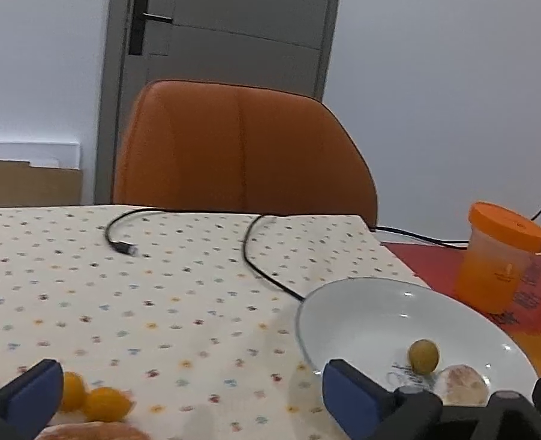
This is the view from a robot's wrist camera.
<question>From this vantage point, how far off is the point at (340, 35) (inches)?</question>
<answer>66.2 inches</answer>
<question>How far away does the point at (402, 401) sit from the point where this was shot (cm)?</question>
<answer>10.0 centimetres</answer>
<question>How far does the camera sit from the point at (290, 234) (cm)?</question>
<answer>54.2 centimetres</answer>
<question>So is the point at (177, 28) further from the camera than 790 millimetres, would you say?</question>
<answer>yes</answer>
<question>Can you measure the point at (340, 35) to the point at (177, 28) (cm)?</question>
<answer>63.8 centimetres</answer>
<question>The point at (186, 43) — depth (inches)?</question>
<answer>61.3 inches</answer>
